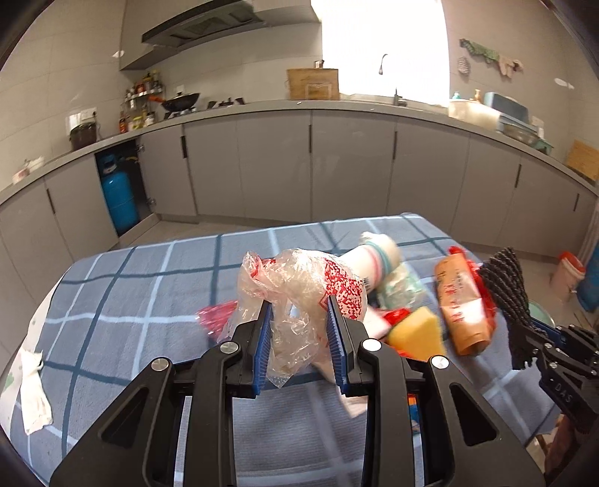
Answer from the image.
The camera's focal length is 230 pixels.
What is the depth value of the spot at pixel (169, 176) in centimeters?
141.7

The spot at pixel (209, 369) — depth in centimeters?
6.2

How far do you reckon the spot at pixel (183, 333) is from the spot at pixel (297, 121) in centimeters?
112.0

